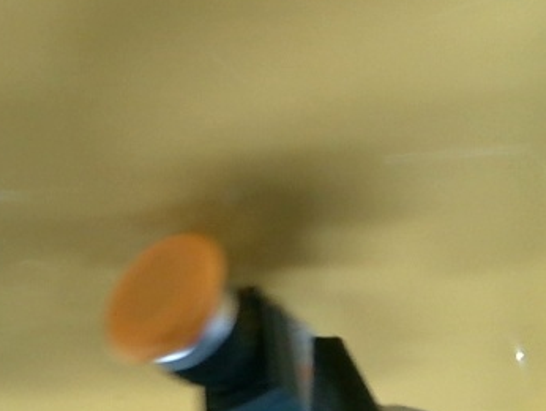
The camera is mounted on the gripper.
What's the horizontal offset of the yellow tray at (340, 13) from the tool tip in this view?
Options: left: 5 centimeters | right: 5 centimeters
right: 5 centimeters

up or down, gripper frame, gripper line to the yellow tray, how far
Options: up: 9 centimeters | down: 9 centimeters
up: 9 centimeters

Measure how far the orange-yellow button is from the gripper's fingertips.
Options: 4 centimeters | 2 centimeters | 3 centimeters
2 centimeters

